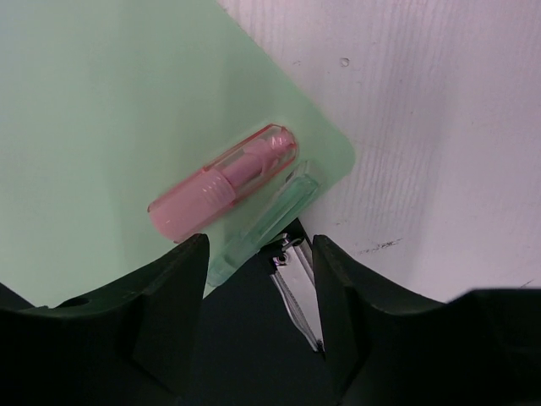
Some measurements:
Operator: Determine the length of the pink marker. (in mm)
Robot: 85
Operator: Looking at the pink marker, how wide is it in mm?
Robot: 24
